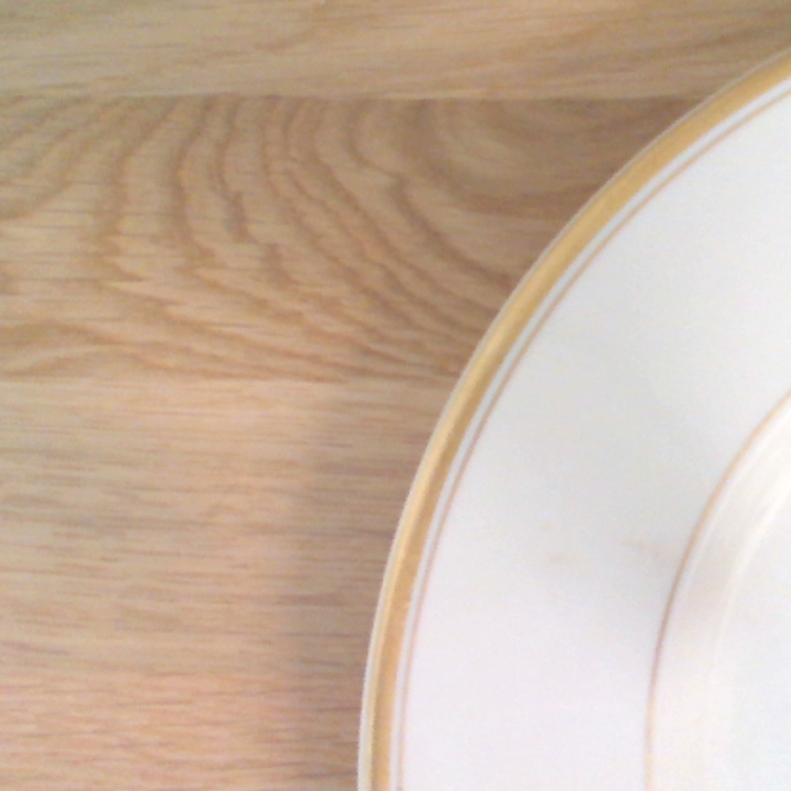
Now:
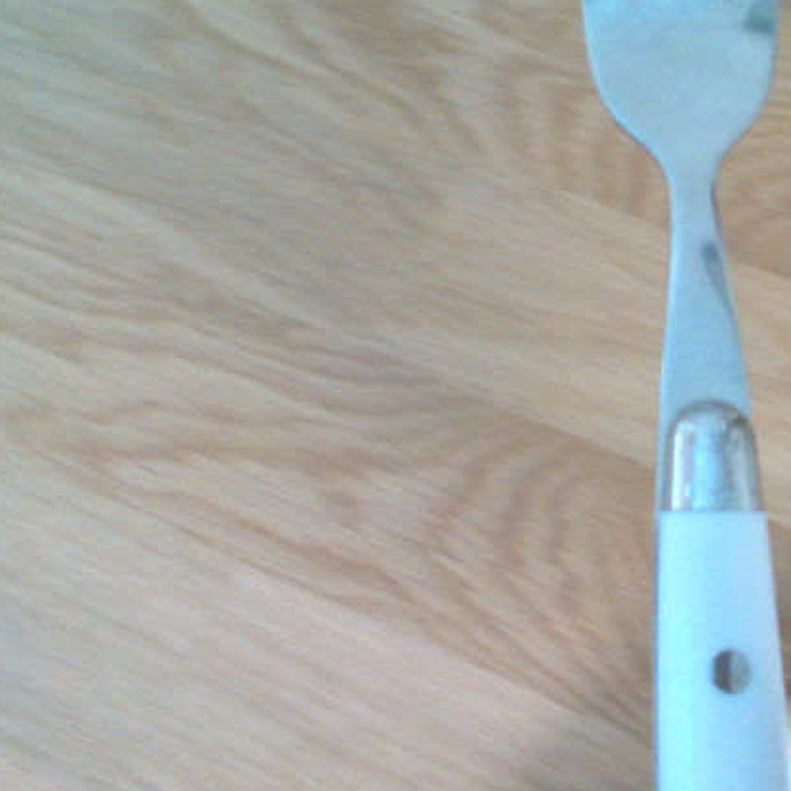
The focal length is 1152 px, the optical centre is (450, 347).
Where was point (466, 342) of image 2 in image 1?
[66, 51]
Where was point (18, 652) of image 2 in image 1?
out of view
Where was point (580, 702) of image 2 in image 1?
[342, 371]
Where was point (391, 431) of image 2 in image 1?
[30, 183]
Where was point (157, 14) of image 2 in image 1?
out of view
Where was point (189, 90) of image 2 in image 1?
out of view
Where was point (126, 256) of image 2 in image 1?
out of view
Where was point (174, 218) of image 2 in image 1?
out of view
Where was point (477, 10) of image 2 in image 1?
out of view
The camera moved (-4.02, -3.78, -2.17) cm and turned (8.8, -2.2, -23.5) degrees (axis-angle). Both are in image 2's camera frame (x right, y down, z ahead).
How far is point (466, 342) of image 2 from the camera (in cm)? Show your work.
In image 1: (66, 51)
Lens distortion: small
Without the rotation = (66, 51) rotated by (-8.8, 2.2, 23.5) degrees = (234, 118)
Disparity in x = 234 - 466 = -232 px
Pixels from centre = 234 - 450 = -216 px
Depth = (focal length × move right - pixels from centre × move ahead) / disparity = (1152 × (-4.02) - (-216) × (-2.17)) / (-232) = (-4631.04 - 468.72) / (-232) = -5099.76 / (-232) = 22.0 cm
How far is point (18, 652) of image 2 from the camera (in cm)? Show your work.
In image 1: out of view, so can't triangulate
Depth by eye ≈ 23.1 cm
